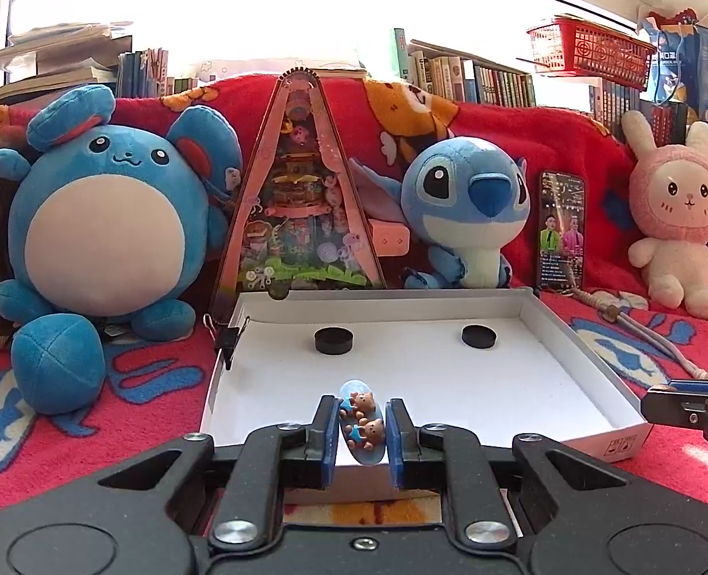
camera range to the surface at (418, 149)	490 mm
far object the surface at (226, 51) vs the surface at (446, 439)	The surface at (226, 51)
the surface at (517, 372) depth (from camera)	352 mm
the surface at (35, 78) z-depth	344 mm
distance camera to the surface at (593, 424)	285 mm
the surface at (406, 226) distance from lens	450 mm
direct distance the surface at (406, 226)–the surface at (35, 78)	467 mm
